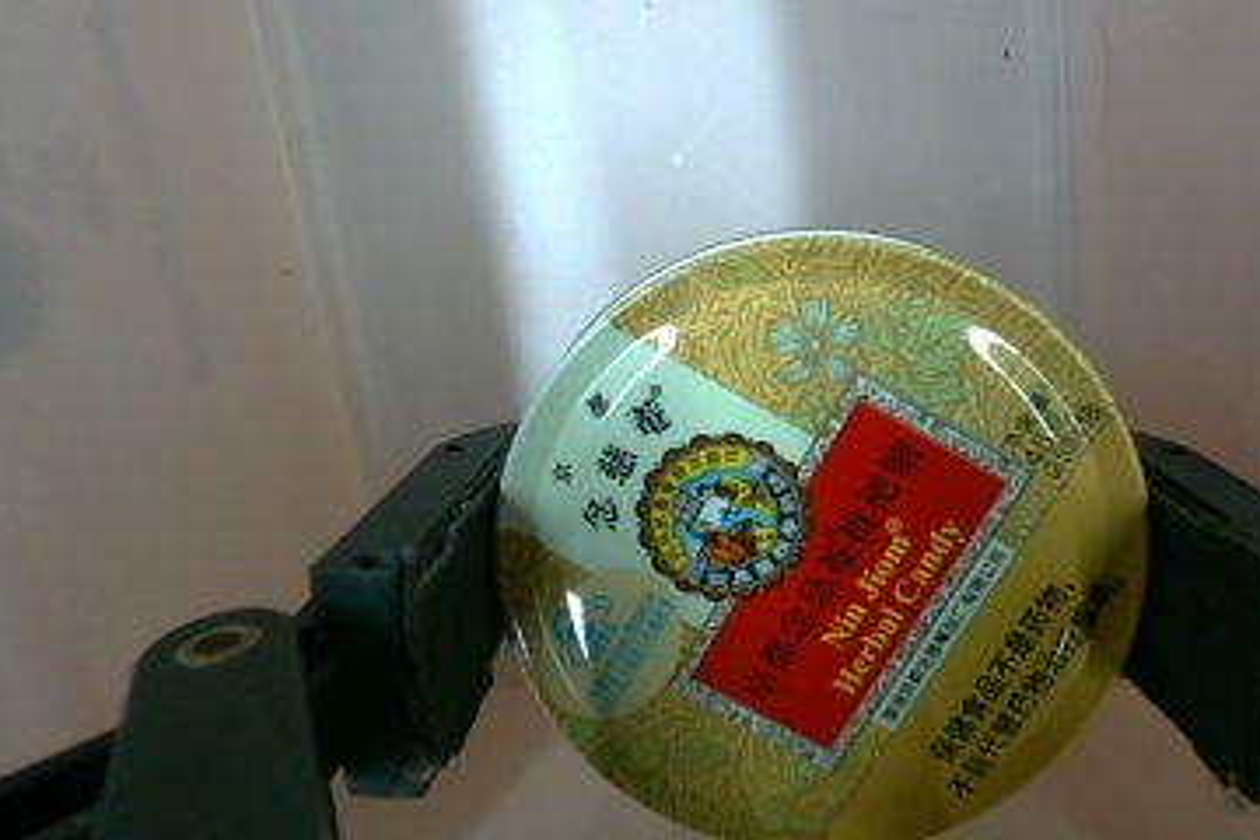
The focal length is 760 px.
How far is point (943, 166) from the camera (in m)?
0.141
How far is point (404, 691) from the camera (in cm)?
6.6
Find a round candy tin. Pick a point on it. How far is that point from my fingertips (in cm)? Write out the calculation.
Where the fingertips would meet: pixel (793, 463), depth ~ 11.2 cm
Round candy tin: pixel (824, 519), depth ~ 7.7 cm
Forward = object depth - fingertip depth = 7.7 - 11.2 = -3.5 cm
Right of the fingertips ~ 0.0 cm
Down from the fingertips ~ 0.4 cm
Straight-line distance = sqrt(forward**2 + right**2 + down**2) = sqrt((-3.5)**2 + 0.0**2 + 0.4**2) = 3.5 cm
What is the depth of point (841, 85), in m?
0.138
